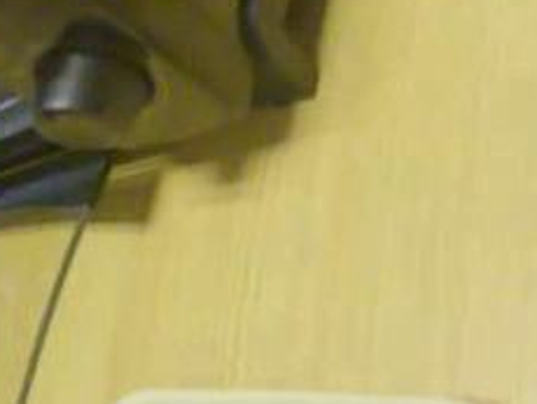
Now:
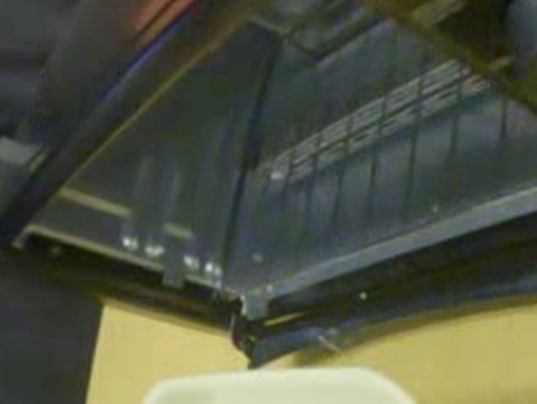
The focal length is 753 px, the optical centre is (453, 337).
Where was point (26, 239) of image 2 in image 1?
out of view
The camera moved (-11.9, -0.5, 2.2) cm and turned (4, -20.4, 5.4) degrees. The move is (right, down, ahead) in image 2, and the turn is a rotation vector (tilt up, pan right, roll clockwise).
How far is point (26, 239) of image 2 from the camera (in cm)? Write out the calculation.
Match in image 1: out of view, so can't triangulate
Depth ≈ 32.8 cm
